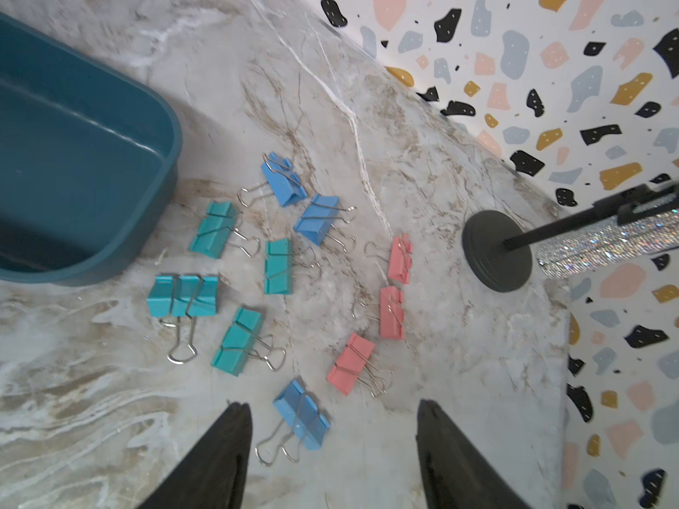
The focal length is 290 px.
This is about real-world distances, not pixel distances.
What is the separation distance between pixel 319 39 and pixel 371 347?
0.41m

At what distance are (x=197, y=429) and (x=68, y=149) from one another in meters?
0.26

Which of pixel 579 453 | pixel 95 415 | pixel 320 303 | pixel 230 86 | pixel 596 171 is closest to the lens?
pixel 95 415

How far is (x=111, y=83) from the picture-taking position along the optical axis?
23.0 cm

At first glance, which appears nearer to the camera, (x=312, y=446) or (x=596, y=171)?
(x=312, y=446)

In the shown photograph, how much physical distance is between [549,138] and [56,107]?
0.63 m

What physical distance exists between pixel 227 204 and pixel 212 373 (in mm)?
145

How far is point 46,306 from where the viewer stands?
0.715 feet

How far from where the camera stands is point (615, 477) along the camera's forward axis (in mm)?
353

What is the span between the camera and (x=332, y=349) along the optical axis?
29.0cm

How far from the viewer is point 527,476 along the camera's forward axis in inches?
12.76

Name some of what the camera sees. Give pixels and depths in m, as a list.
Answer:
- blue clip (302,421): 0.242 m
- black round stand (498,251): 0.388 m

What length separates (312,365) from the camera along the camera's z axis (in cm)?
27.8

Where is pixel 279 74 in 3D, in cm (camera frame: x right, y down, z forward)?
(-8.0, -22.1, 37.2)

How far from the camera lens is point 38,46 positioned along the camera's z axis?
0.720 feet

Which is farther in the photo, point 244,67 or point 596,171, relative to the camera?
point 596,171

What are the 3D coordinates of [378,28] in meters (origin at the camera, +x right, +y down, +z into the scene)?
(0.061, -0.328, 0.443)

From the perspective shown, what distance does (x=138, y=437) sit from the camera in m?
0.21
